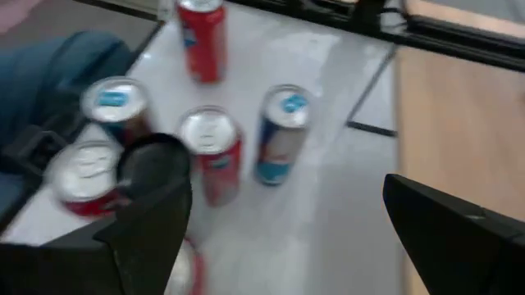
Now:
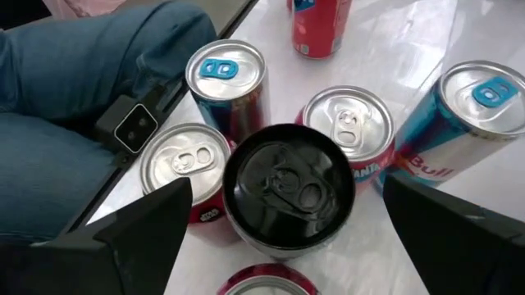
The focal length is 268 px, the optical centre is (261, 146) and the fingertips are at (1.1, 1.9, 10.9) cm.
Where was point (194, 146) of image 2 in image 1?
[95, 156]
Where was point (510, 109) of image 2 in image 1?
[301, 112]
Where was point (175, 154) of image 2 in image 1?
[81, 164]
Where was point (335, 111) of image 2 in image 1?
[199, 123]
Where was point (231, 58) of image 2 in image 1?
[121, 90]
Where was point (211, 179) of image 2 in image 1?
[109, 178]
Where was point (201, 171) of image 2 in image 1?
[101, 174]
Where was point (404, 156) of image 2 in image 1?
[260, 150]
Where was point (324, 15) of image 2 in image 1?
[205, 51]
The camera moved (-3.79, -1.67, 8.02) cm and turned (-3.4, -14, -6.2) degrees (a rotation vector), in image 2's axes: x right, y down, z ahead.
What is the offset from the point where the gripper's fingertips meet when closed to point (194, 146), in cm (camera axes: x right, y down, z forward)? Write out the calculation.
In image 1: (95, 156)
Lens distortion: small
With the camera's turn undone = (95, 156) rotated by (3.4, 14, 6.2) degrees = (176, 127)
Shift in y = 127 - 146 = -19 px
Pixels from centre = 127 - 146 = -19 px
Depth = (focal length * move down - pixels from centre * move ahead) / shift = (268 * (-1.67) - (-19) * 8.02) / (-19) = (-447.56 - (-152.38)) / (-19) = -295.18 / (-19) = 15.5 cm
Right of the camera = (x - centre x) * depth / focal length = (194 - 261) * 15.5 / 268 = -3.9 cm
Down from the camera = (y - centre y) * depth / focal length = (146 - 146) * 15.5 / 268 = 0.0 cm
Offset = (right, down, depth) - fingertips = (-3.9, 0.0, 15.5) - (1.1, 1.9, 10.9) = (-5.0, -1.9, 4.6) cm
Between the fingers? no
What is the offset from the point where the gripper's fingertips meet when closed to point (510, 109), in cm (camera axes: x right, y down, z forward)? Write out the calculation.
In image 1: (301, 112)
Lens distortion: small
With the camera's turn undone = (301, 112) rotated by (3.4, 14, 6.2) degrees = (377, 101)
Shift in x = 377 - 510 = -133 px
Pixels from centre = 377 - 261 = 116 px
Depth = (focal length * move right - pixels from centre * move ahead) / shift = (268 * (-3.79) - 116 * 8.02) / (-133) = (-1015.72 - 930.32) / (-133) = -1946.04 / (-133) = 14.6 cm
Right of the camera ~ 13.8 cm
Down from the camera ~ -2.1 cm
Offset = (right, down, depth) - fingertips = (13.8, -2.1, 14.6) - (1.1, 1.9, 10.9) = (12.7, -4.0, 3.7) cm
Between the fingers? no
